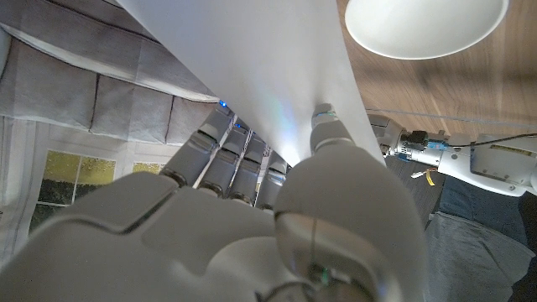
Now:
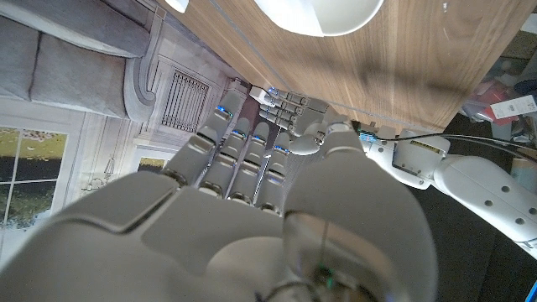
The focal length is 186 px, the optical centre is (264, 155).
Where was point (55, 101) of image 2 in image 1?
[178, 141]
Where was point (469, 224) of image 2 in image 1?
out of view
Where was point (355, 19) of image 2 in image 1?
[458, 42]
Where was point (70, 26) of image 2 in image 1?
[189, 87]
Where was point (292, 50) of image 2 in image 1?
[367, 71]
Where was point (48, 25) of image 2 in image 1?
[177, 89]
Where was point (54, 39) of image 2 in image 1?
[179, 97]
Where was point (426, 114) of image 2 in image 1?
out of view
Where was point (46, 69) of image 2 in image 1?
[175, 119]
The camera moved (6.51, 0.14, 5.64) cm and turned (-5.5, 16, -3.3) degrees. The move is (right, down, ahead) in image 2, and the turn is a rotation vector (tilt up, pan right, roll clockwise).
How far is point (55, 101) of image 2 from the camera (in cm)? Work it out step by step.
In image 1: (178, 141)
Lens distortion: small
Without the rotation = (178, 141) rotated by (5.5, -16, 3.3) degrees = (103, 110)
Parallax in x = 103 - 55 = 48 px
Pixels from centre = 103 - 264 = -161 px
Depth = (focal length * move right - pixels from centre * move ahead) / parallax = (186 * 6.51 - (-161) * 5.64) / 48 = (1210.86 - (-908.04)) / 48 = 2118.9 / 48 = 44.1 cm
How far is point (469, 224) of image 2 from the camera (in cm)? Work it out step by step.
In image 1: out of view, so can't triangulate
Estimated depth ≈ 140.7 cm
